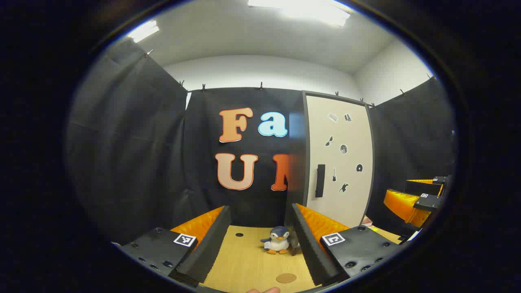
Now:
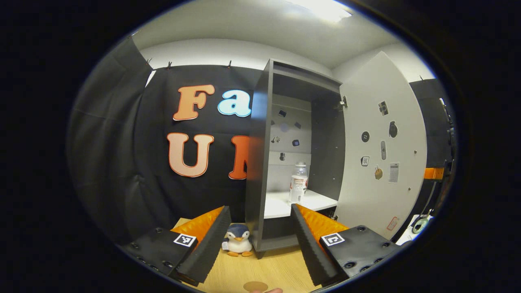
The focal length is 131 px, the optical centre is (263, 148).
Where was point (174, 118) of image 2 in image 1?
[220, 140]
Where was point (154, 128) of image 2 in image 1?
[201, 149]
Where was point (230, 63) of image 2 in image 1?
[262, 85]
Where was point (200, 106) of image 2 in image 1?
[242, 128]
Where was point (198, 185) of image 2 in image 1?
[244, 197]
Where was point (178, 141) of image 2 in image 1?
[225, 160]
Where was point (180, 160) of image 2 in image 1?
[228, 176]
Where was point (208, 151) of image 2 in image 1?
[253, 168]
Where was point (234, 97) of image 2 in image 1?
[271, 118]
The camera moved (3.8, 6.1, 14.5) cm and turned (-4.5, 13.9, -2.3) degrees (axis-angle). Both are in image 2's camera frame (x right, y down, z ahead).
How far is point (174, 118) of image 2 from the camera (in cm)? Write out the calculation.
In image 1: (220, 140)
Lens distortion: too large to triangulate
Depth by eye ≈ 67.7 cm
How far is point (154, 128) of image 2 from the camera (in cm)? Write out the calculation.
In image 1: (201, 149)
Lens distortion: too large to triangulate
Depth by eye ≈ 62.4 cm
